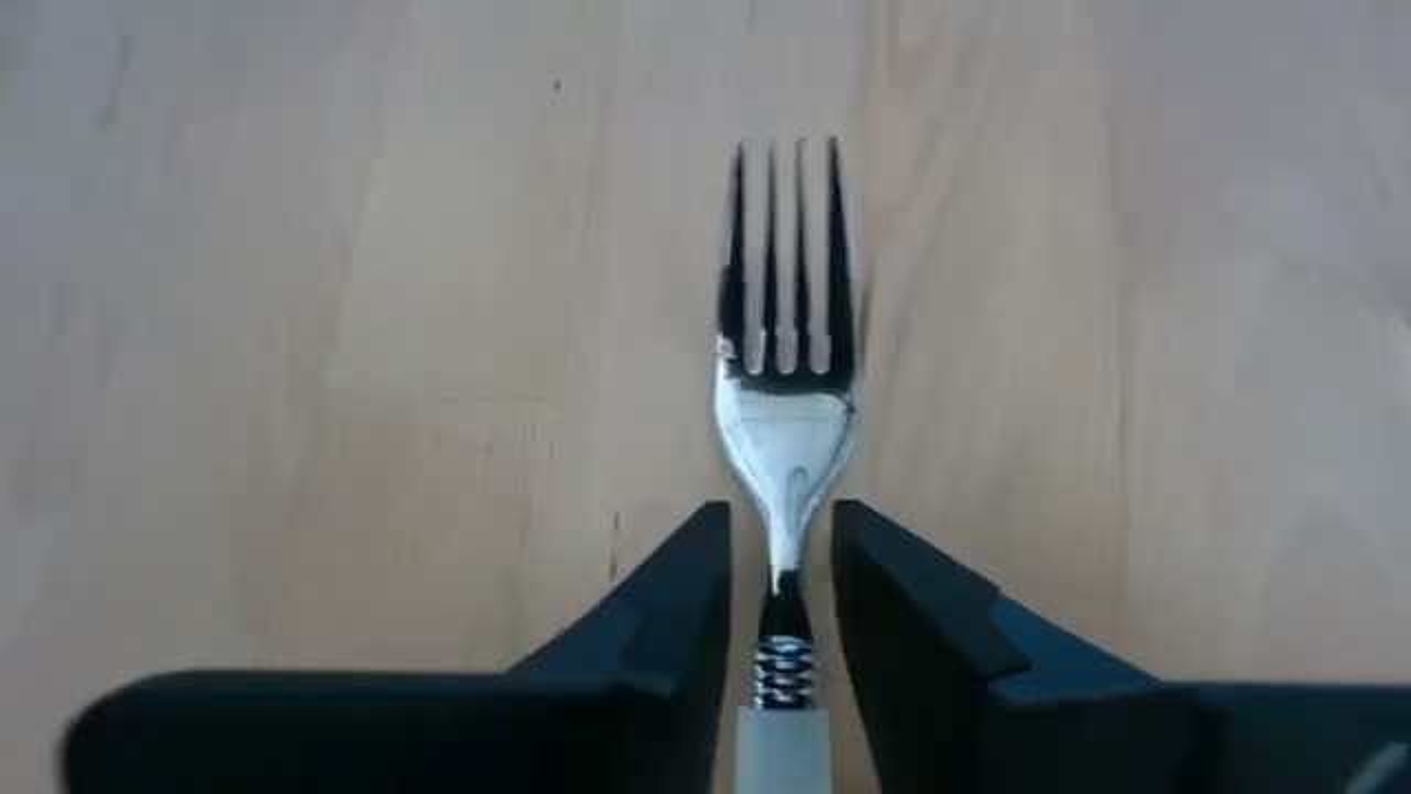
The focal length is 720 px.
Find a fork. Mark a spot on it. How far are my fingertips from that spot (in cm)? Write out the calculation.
Where the fingertips would meet: pixel (777, 529), depth ≈ 11.0 cm
Fork: pixel (785, 400), depth ≈ 11.5 cm
Forward = object depth - fingertip depth = 11.5 - 11.0 = 0.5 cm
Right of the fingertips ≈ 0.2 cm
Down from the fingertips ≈ -2.0 cm
Straight-line distance = √(forward² + right² + down²) = √(0.5² + 0.2² + (-2.0)²) = 2.1 cm
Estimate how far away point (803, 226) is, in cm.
12.8
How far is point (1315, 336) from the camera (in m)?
0.114
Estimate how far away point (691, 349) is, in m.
0.126
